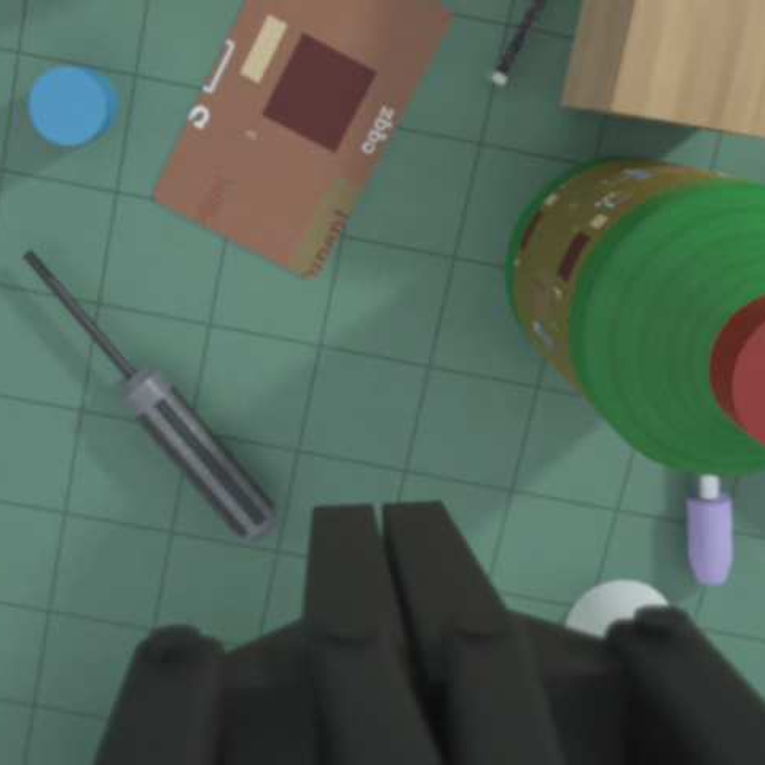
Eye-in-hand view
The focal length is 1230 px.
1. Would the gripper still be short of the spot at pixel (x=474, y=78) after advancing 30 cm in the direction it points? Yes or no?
No.
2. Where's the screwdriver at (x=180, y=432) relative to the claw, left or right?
Left.
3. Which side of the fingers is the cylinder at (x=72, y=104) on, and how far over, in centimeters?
6.6 cm to the left.
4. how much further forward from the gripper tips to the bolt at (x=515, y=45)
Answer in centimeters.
21.9 cm.
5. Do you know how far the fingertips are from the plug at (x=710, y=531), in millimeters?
254 mm.
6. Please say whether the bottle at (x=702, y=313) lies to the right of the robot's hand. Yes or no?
Yes.
